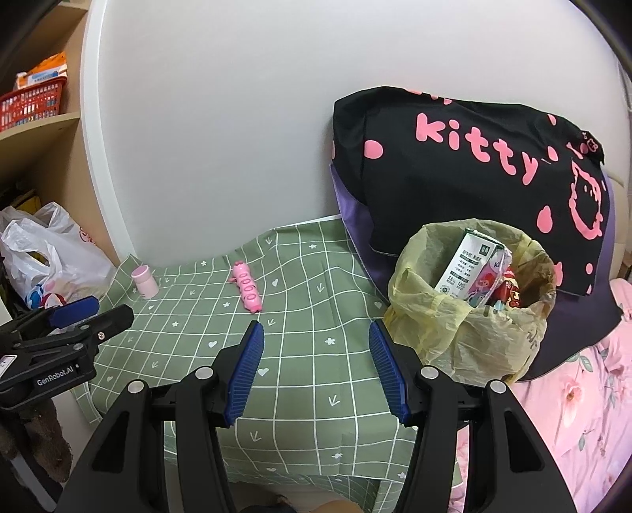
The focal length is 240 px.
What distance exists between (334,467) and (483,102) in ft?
2.52

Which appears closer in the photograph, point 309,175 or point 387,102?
point 387,102

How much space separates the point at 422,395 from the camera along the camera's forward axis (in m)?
0.07

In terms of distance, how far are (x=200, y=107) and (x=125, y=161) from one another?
23.3 centimetres

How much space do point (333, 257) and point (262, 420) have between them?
0.29 m

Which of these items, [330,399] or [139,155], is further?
[139,155]

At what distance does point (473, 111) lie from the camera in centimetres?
35.8

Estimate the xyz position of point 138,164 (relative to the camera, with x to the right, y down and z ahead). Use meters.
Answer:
(-0.413, -0.238, 0.427)

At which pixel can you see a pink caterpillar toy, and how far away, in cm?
[247,286], 44.4 cm

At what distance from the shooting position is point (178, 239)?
1.752 feet

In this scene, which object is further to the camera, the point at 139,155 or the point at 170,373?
the point at 139,155

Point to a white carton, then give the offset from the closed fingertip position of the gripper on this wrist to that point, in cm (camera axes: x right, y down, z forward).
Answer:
(470, 268), offset (20.8, -3.2, 15.3)

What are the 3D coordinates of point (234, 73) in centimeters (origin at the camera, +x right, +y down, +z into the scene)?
(-15.8, -38.0, 35.3)

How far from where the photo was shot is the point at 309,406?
259 mm

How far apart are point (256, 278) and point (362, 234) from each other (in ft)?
0.75

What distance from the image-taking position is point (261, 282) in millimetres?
482

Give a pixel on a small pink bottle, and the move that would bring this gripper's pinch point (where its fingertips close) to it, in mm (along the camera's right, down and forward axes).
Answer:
(144, 280), offset (-389, -2, 331)

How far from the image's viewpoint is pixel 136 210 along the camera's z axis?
0.48m

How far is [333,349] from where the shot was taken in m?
0.33

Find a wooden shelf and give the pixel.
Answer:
(36, 130)

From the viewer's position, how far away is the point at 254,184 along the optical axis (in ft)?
1.58
